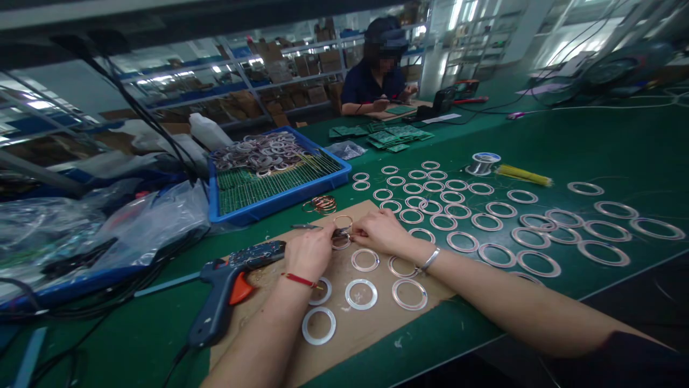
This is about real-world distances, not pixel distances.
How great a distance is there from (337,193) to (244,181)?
11.21 inches

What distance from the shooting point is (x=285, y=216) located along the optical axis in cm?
44.6

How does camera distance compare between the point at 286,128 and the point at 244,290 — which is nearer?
the point at 244,290

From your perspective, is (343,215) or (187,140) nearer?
(343,215)

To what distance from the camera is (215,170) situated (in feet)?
1.93

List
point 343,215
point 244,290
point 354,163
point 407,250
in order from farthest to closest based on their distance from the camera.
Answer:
1. point 354,163
2. point 343,215
3. point 244,290
4. point 407,250

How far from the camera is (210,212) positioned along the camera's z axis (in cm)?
40.1

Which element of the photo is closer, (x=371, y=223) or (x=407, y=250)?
(x=407, y=250)

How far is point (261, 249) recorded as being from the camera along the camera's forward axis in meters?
0.34

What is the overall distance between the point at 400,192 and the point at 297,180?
0.28m

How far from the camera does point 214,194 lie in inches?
18.43

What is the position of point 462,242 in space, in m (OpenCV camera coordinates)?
(0.220, 0.124, 0.315)

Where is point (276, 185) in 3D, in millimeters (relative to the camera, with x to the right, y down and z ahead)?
(-189, -26, 460)

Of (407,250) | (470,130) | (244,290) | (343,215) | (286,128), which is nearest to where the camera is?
(407,250)

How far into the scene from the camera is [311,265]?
0.795 feet

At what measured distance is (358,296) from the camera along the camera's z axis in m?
0.27

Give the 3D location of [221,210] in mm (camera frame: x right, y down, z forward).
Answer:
(-302, 57, 409)

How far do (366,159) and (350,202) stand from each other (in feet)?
0.83

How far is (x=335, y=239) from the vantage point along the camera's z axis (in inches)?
14.06

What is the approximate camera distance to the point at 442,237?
1.079ft

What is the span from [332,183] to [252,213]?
0.733 ft

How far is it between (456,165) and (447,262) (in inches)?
15.89

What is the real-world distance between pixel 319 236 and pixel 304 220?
16.3 cm
